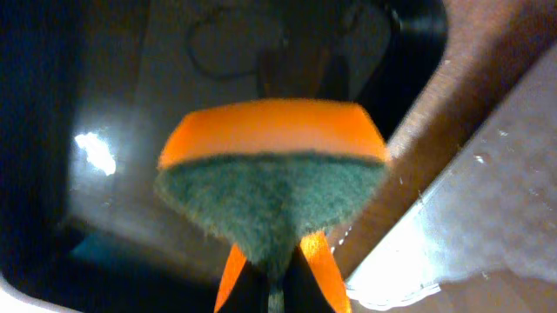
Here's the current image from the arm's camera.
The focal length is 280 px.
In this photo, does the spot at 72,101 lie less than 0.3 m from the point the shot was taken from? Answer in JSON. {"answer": true}
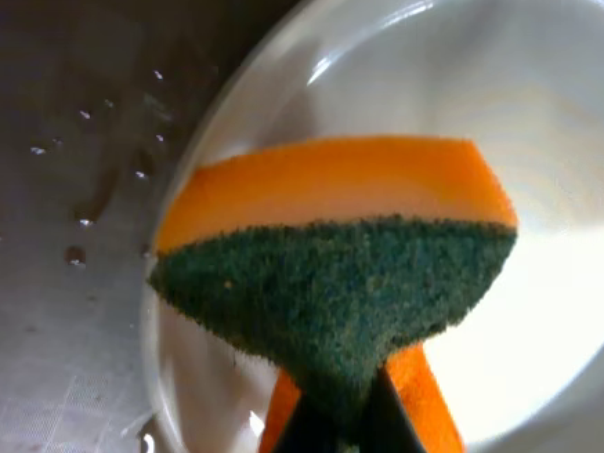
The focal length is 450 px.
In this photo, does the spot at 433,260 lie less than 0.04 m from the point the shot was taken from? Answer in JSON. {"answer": false}
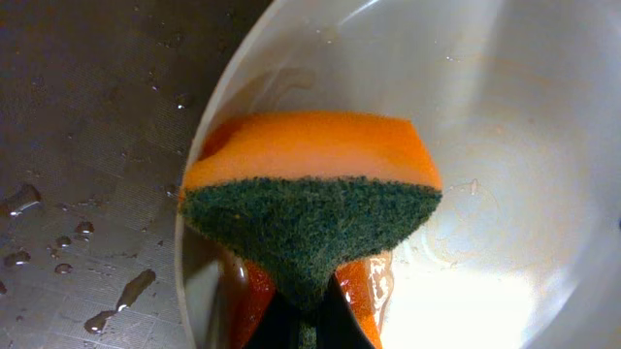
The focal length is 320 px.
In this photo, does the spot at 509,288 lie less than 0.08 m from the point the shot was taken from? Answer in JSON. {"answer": false}
